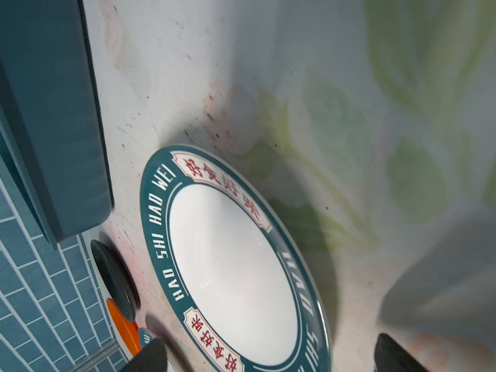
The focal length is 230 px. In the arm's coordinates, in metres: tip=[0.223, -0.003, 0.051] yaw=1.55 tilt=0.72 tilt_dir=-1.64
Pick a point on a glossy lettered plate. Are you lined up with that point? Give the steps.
Glossy lettered plate: pixel (232, 272)
Going straight down, the gripper lands at: (301, 303)
Gap right in the picture ≈ -0.062 m
Gap up in the picture ≈ -0.020 m (measured in the arm's xy plane; from this camera angle, the point appears above the landing spot)
Picture right, in the arm's axes = (cos(yaw), sin(yaw)) = (cos(1.55), sin(1.55)) = (0.021, 1.000)
Picture up, in the arm's axes = (-sin(yaw), cos(yaw)) = (-1.000, 0.021)
Move = gap right · picture right + gap up · picture up = -0.062 · (0.021, 1.000) + (-0.020) · (-1.000, 0.021) = (0.019, -0.062) m
Goal = tip + move = (0.223, -0.003) + (0.019, -0.062) = (0.242, -0.065) m
Distance to move = √(0.019² + (-0.062)²) = 0.065 m
Lined up (within 0.02 m)? 0.065 ≥ 0.02, so no
